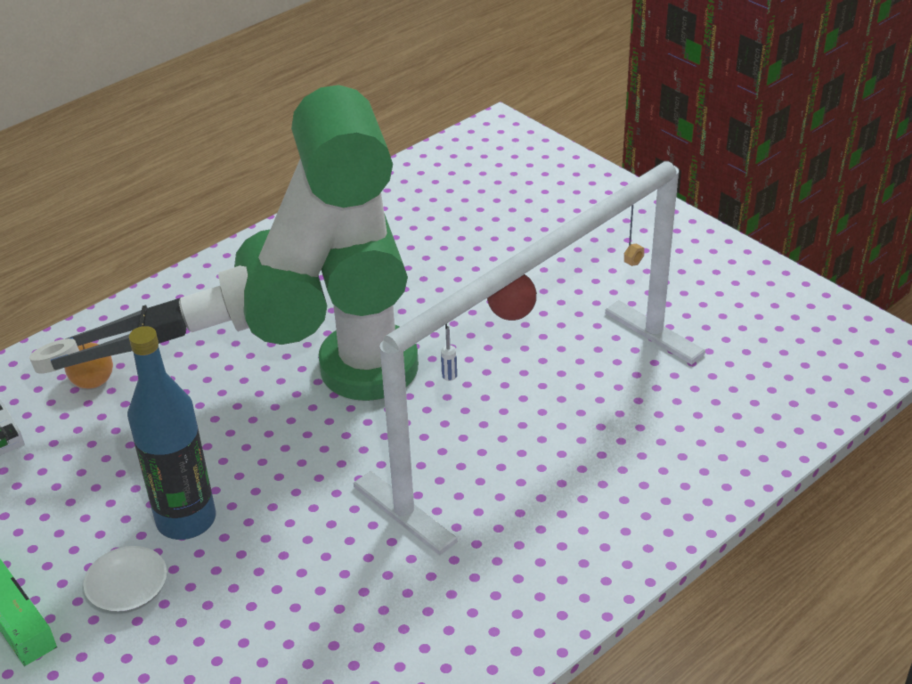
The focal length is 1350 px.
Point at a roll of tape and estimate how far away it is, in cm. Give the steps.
Position in the image: (50, 354)
Endpoints: (32, 365), (76, 346)
Apparent size = sqrt((76 - 32)^2 + (365 - 346)^2) = 48 px
Physical size ≈ 5.9 cm
Depth = focal length * physical size / apparent size = 1350 * 5.9 / 48 = 165.9 cm
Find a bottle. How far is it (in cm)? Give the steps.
Position in the image: (168, 444)
Endpoints: (133, 439), (197, 425)
Apparent size = sqrt((197 - 133)^2 + (439 - 425)^2) = 66 px
Physical size ≈ 7.4 cm
Depth = focal length * physical size / apparent size = 1350 * 7.4 / 66 = 151.4 cm
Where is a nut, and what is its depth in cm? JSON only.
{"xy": [633, 255], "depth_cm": 175.6}
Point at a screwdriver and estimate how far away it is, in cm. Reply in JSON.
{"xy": [448, 359], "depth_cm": 157.9}
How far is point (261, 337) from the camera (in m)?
1.73
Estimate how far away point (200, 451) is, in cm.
160.9
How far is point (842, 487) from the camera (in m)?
2.93
